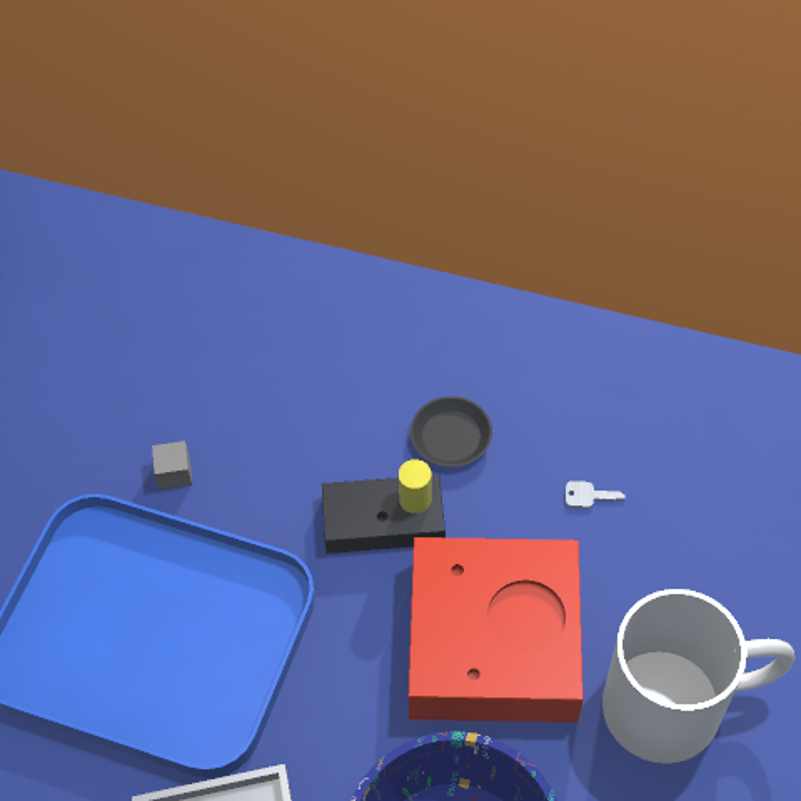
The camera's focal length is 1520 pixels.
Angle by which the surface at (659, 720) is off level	90 deg
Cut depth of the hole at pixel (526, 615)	0.004 meters
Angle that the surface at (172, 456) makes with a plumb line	90 deg
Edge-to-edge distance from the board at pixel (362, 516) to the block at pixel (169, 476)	0.087 meters
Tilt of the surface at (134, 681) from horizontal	0 deg
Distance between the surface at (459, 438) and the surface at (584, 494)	0.093 meters
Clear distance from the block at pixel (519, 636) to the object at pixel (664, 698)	0.015 meters
